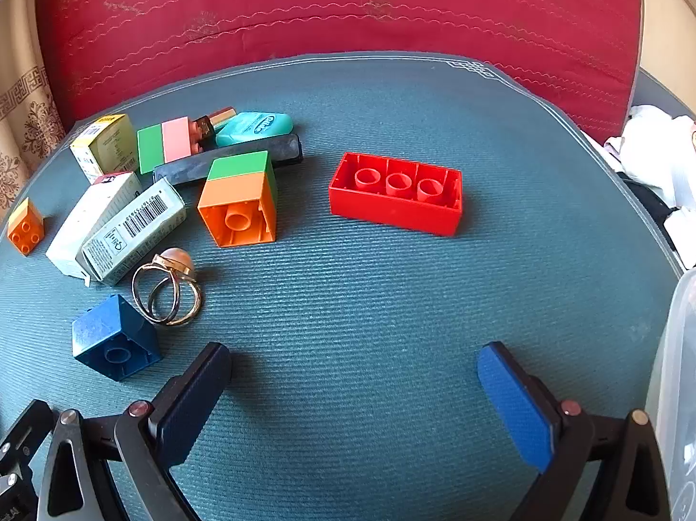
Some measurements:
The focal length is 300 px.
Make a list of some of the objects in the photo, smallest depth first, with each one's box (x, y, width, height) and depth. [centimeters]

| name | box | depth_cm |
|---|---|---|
| blue toy brick | [477, 343, 78, 130] | 6.2 |
| small cardboard box | [82, 178, 104, 108] | 11.7 |
| orange toy brick | [198, 172, 78, 75] | 12.8 |
| green toy brick | [207, 150, 71, 55] | 13.6 |
| red toy brick | [329, 152, 133, 84] | 13.9 |
| green toy brick | [137, 124, 28, 50] | 14.8 |
| pink toy brick | [161, 117, 35, 46] | 15.5 |

